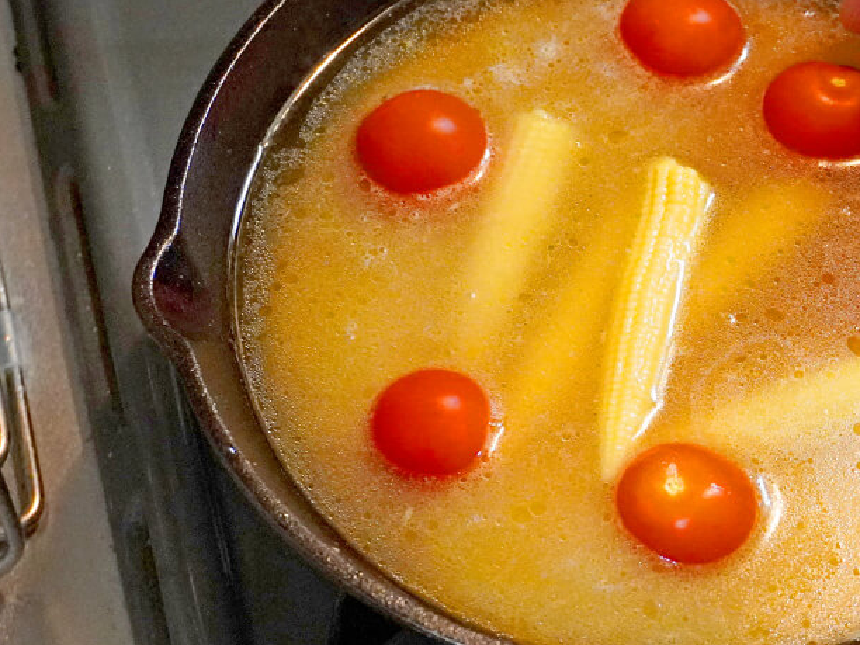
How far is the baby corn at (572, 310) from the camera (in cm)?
78.8
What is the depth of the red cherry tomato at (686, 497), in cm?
75.8
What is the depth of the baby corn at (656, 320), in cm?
78.8
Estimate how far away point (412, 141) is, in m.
0.796
